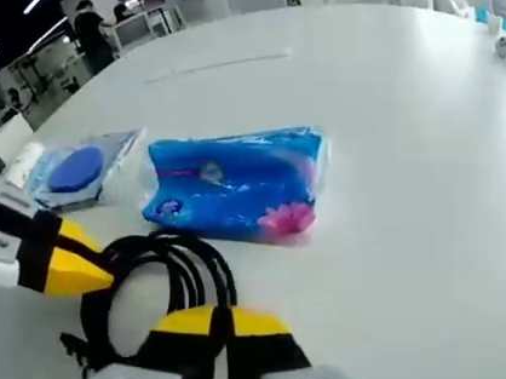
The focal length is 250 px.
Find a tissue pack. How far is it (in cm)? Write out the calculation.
Location: (236, 188)
Edge pixels: (230, 136), (236, 240)
Size in pixels = √((236 − 230)² + (240 − 136)²) = 104 px
True size ≈ 7.7 cm
Distance from the camera = focal length × true size / size in pixels = 250 × 7.7 / 104 = 18.5 cm
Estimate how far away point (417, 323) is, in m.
0.09
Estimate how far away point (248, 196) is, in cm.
17.7
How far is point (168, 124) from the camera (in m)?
0.31
